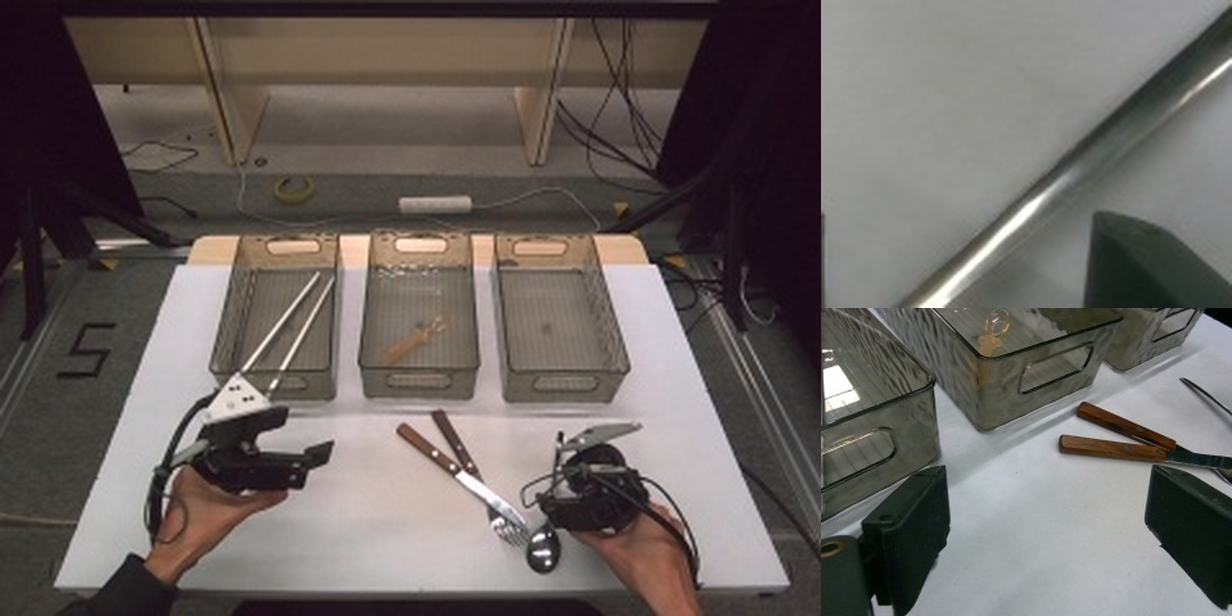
Prompt: please estimate depth for the spot at <1178, 246>
(in centimeters) Answer in JSON.
Response: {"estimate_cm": 8.9}

Prompt: camera to the spoon seen at <1058, 194> distance pls
(in centimeters) Answer in JSON.
Response: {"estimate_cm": 13.4}

Prompt: Please estimate how far the spot at <973, 85> lies from the spot at <1015, 49>. (in centimeters) Answer in JSON.
Response: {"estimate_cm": 1.2}

Prompt: Which one is closer up, the spot at <973, 85> or the spot at <1212, 306>? Answer in JSON.
Response: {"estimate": "spot at <1212, 306>"}

